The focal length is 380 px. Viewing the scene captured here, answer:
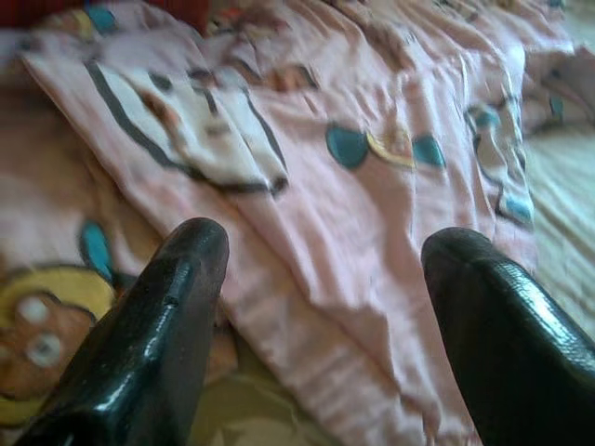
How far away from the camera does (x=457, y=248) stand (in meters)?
0.09

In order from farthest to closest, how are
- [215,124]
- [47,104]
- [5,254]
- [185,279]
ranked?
[215,124] → [47,104] → [5,254] → [185,279]

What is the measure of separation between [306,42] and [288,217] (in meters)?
0.39

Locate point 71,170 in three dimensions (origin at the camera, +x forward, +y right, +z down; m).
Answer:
(0.215, -0.130, -0.029)

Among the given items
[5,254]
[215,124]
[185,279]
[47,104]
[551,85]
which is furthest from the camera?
[551,85]

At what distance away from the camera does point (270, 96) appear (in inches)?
14.99

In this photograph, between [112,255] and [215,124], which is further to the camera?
[215,124]

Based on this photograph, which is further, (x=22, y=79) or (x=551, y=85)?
(x=551, y=85)

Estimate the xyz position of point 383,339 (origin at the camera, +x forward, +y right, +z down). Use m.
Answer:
(0.265, 0.062, 0.084)

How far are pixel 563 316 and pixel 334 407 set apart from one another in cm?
21.9

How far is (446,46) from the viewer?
2.261ft

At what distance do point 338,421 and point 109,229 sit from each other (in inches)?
7.50

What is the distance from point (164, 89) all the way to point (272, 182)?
101 mm

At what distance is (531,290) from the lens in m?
0.07

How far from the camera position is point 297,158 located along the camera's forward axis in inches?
13.16

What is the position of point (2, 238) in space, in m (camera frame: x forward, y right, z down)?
(0.192, -0.152, 0.009)

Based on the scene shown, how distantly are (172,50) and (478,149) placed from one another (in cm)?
37.4

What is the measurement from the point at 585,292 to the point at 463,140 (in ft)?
0.67

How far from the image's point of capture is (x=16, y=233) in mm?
195

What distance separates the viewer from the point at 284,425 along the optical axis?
10.07 inches

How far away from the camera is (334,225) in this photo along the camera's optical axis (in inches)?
12.04

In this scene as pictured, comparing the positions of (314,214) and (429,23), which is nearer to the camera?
(314,214)

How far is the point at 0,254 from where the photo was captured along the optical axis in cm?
18.9
